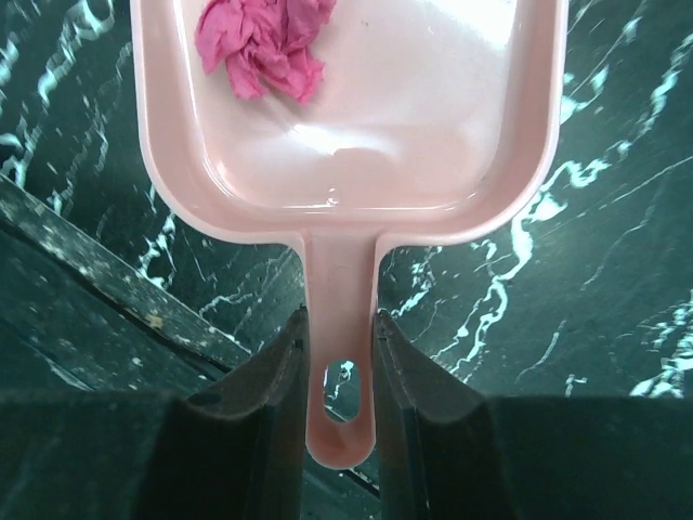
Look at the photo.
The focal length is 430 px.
Estimate how far from the lens point x=661, y=18 is.
A) 256 mm B) 128 mm
=> A
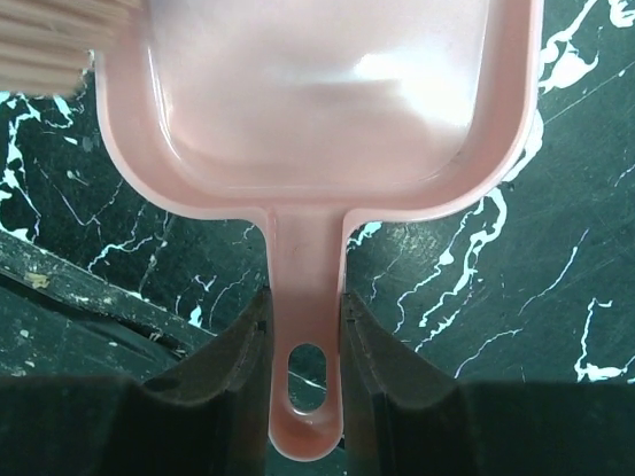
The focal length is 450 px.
Estimate how far from the lens point x=26, y=312 is.
A) 1084 mm B) 254 mm C) 525 mm D) 2240 mm
=> B
